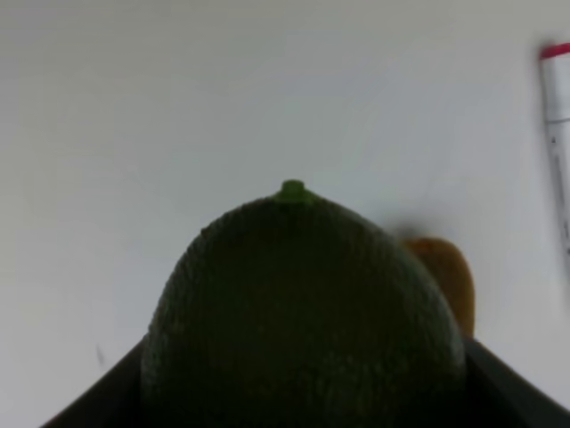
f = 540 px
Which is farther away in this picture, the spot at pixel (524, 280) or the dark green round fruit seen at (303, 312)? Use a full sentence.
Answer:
Comparing how far the spot at pixel (524, 280) and the dark green round fruit seen at (303, 312) are from the camera, the farther is the spot at pixel (524, 280).
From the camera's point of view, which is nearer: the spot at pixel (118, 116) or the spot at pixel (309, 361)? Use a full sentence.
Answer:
Out of the spot at pixel (118, 116) and the spot at pixel (309, 361), closest to the camera is the spot at pixel (309, 361).
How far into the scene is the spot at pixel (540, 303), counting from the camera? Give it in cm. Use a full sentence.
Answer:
The camera sees the spot at pixel (540, 303) at a depth of 31 cm.
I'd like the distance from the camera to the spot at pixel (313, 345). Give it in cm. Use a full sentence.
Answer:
The distance from the camera to the spot at pixel (313, 345) is 8 cm.
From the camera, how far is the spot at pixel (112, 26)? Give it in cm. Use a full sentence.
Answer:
From the lens, the spot at pixel (112, 26) is about 26 cm away.
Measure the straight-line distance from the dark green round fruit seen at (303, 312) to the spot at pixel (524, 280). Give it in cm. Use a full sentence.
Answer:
The estimated distance from the spot at pixel (524, 280) to the dark green round fruit seen at (303, 312) is 27 cm.
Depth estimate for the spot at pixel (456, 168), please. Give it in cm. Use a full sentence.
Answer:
Looking through the camera, the spot at pixel (456, 168) is about 29 cm away.
